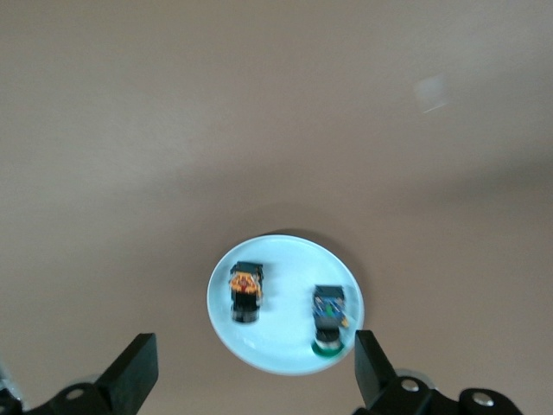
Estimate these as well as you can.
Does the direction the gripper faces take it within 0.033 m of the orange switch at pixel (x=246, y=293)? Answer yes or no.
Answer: No
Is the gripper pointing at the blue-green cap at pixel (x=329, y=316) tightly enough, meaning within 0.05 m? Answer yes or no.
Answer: No
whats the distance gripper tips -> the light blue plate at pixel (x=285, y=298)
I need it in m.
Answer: 0.257 m
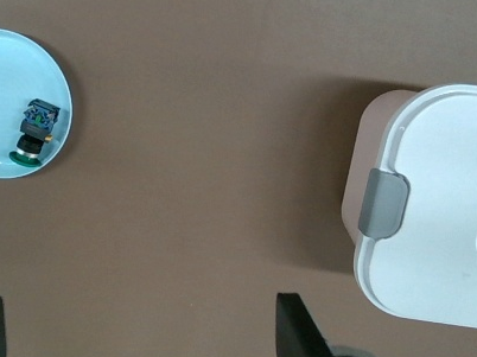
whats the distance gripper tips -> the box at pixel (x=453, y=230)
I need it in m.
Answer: 0.380 m
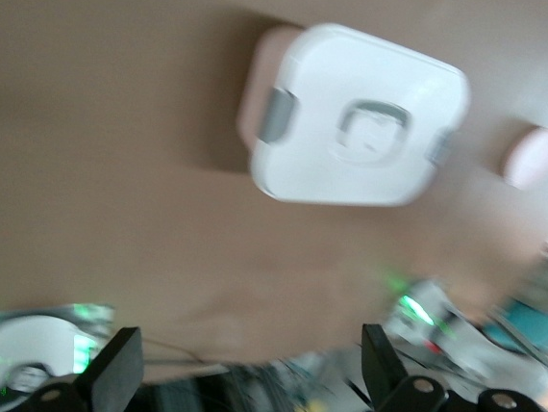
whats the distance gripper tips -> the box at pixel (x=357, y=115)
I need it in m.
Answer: 0.390 m
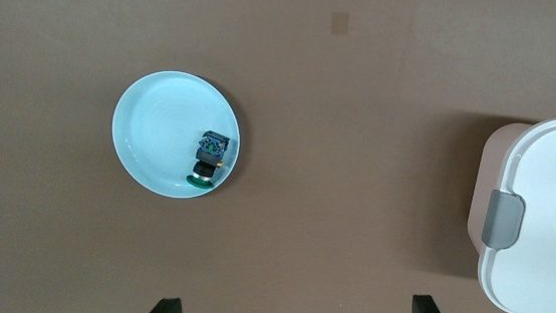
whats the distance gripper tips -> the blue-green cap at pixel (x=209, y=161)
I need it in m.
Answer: 0.408 m
